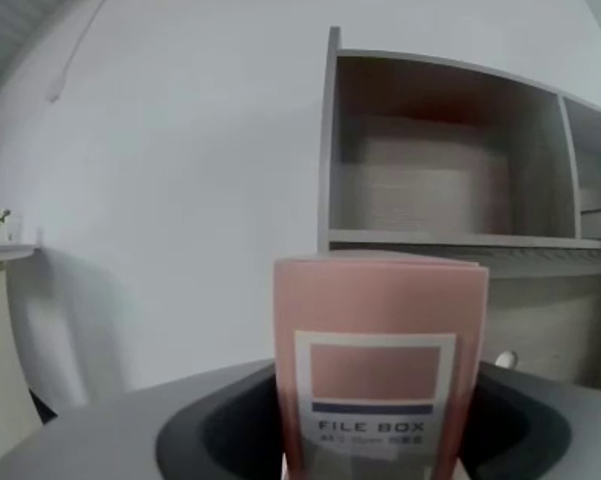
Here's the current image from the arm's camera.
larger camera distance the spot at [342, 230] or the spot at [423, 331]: The spot at [342, 230].
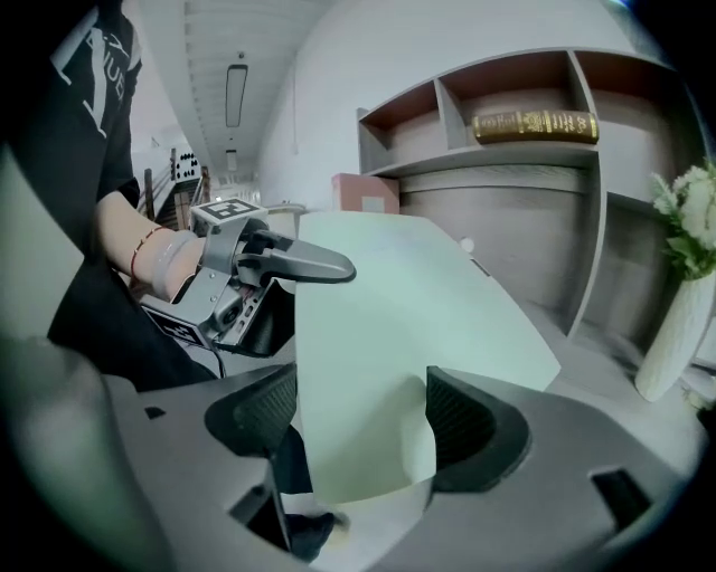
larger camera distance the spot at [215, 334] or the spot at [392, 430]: The spot at [215, 334].
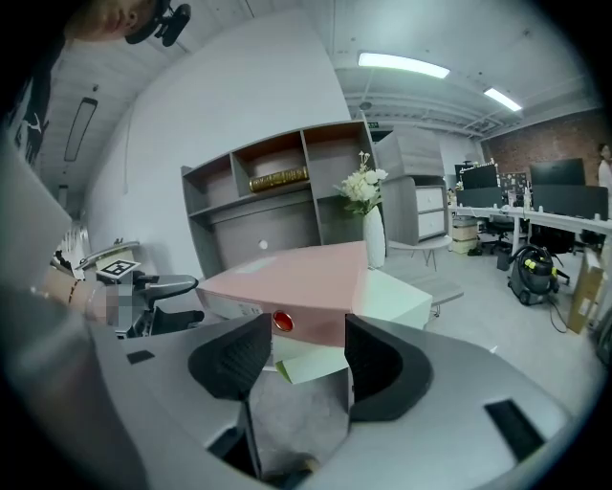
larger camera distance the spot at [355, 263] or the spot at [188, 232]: The spot at [188, 232].
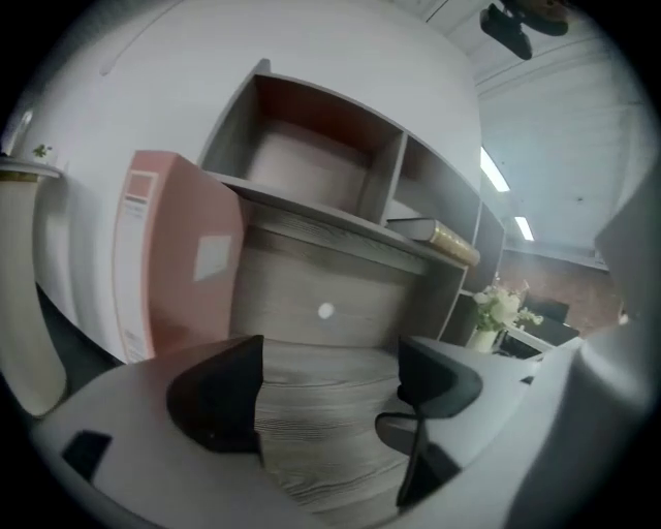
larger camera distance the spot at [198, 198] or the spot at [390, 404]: The spot at [390, 404].
